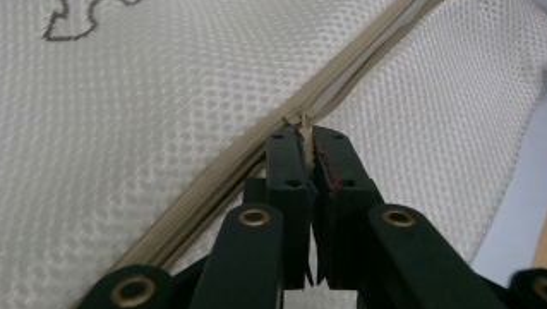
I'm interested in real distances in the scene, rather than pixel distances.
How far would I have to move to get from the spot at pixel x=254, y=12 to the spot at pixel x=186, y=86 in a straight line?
Around 62 mm.
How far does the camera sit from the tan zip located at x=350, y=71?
Close to 147 mm.
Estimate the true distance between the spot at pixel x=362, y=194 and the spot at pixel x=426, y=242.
approx 16 mm
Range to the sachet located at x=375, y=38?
I don't see any sachet in this image.
